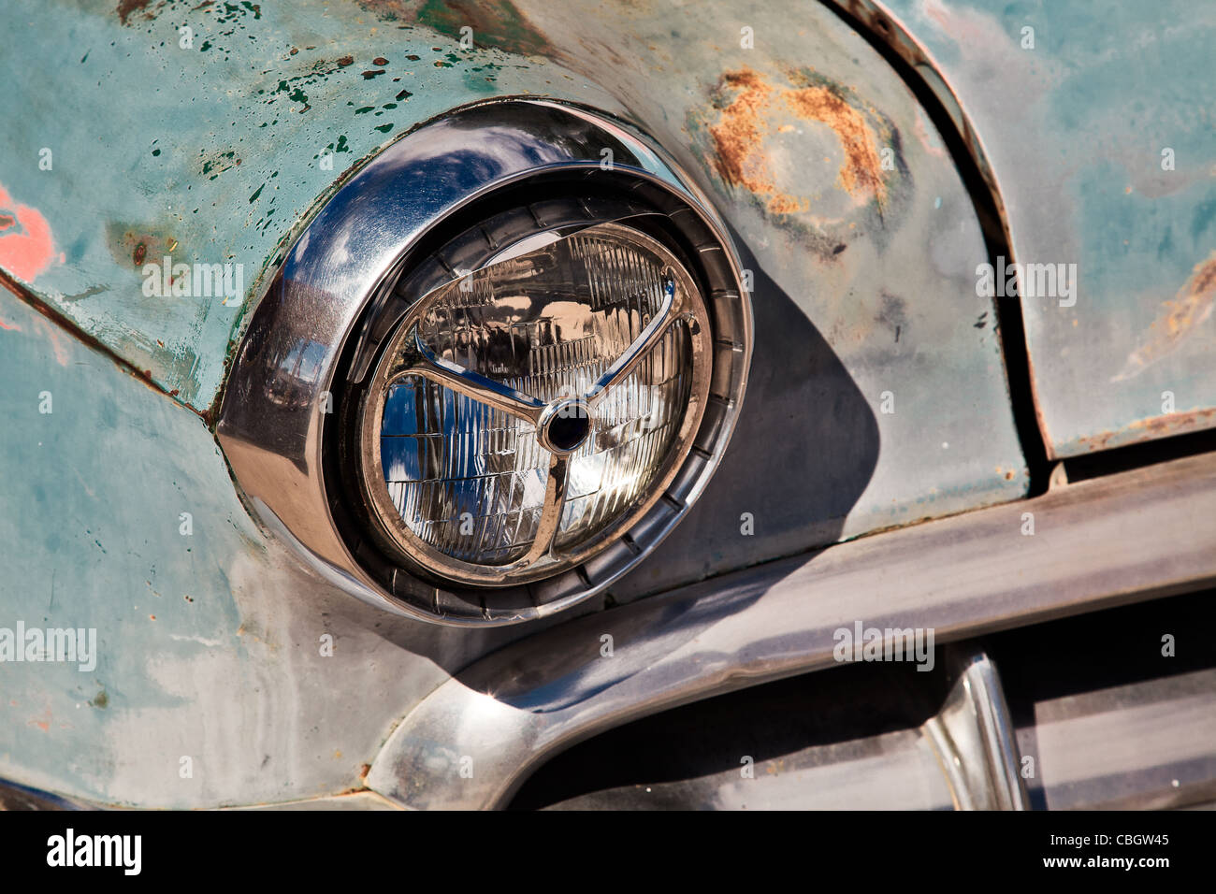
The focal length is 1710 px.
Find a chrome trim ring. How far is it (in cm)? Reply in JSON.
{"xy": [359, 290], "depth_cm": 69.3}
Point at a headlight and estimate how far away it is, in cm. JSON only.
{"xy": [491, 367], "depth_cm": 71.2}
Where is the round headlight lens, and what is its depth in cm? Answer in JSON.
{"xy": [536, 405], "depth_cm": 71.7}
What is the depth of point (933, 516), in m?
0.89
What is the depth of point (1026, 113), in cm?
85.9
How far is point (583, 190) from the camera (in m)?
0.73
